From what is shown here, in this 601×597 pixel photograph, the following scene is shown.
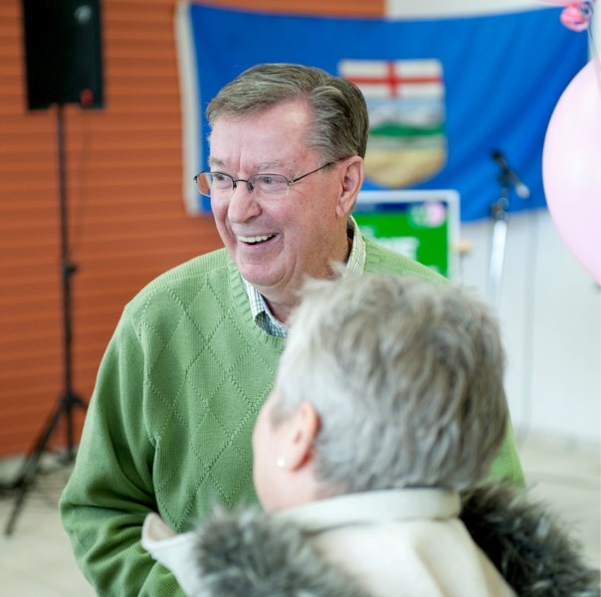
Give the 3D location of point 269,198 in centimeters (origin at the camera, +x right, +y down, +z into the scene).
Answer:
(-5, -16, 180)

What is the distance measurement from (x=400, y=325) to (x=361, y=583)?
0.27 metres

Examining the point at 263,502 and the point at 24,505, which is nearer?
the point at 263,502

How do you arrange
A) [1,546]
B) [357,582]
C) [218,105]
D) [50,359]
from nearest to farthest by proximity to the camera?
[357,582] → [218,105] → [1,546] → [50,359]

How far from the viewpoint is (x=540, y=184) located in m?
5.96

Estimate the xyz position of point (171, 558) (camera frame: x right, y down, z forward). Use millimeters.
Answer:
(-149, 302, 1271)

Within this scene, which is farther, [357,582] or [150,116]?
[150,116]

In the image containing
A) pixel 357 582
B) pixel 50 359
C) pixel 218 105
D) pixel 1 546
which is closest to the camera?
pixel 357 582

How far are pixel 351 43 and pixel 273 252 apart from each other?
4503 mm

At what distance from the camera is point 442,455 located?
1.14m

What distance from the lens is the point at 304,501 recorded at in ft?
3.91

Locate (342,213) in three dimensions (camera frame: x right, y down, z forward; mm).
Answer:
(74, -149, 1913)

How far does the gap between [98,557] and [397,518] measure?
0.77 meters

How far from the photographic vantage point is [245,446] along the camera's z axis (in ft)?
6.01

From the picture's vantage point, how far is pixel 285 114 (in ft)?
5.88

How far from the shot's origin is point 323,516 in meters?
1.15

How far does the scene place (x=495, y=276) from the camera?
584cm

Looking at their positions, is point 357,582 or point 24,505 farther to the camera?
point 24,505

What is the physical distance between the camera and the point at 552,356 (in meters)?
6.01

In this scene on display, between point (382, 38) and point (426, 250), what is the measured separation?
67.1 inches

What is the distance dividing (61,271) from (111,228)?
27.2 inches

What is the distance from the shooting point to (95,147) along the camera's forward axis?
18.2 feet

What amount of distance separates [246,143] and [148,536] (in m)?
0.71
